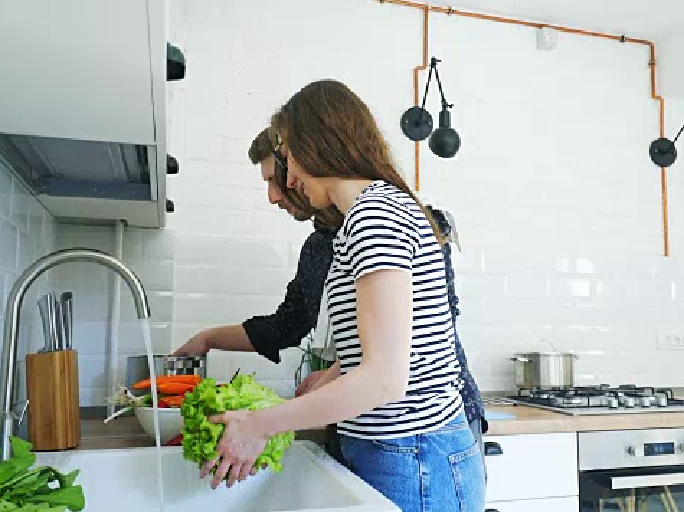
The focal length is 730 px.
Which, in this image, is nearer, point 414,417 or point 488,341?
point 414,417

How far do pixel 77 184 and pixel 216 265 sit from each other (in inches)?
32.0

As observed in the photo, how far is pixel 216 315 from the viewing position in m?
2.53

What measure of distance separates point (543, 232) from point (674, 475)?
1.12m

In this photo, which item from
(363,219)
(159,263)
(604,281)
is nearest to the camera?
(363,219)

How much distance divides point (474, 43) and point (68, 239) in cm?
173

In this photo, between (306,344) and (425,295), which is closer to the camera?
(425,295)

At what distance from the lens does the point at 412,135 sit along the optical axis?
95.2 inches

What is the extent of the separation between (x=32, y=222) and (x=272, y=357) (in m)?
0.70

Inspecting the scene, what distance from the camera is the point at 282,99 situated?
2.68 meters

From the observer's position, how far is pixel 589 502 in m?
2.05

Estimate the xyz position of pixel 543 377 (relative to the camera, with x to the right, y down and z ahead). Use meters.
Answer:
(0.72, 0.43, 2.60)

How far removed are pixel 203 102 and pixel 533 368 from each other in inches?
59.6

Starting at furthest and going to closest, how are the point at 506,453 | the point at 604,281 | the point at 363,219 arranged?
the point at 604,281, the point at 506,453, the point at 363,219

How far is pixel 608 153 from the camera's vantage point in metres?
3.04

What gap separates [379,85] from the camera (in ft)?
9.25

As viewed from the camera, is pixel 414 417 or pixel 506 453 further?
pixel 506 453

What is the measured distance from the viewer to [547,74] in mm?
3020

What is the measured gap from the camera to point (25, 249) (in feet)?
5.68

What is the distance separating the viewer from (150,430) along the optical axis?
1.63 m

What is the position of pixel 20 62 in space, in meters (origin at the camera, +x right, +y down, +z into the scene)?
(-0.40, -0.24, 0.93)

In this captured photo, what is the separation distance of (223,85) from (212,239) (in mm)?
559

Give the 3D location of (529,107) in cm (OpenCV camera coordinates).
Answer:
(77, -61, 298)
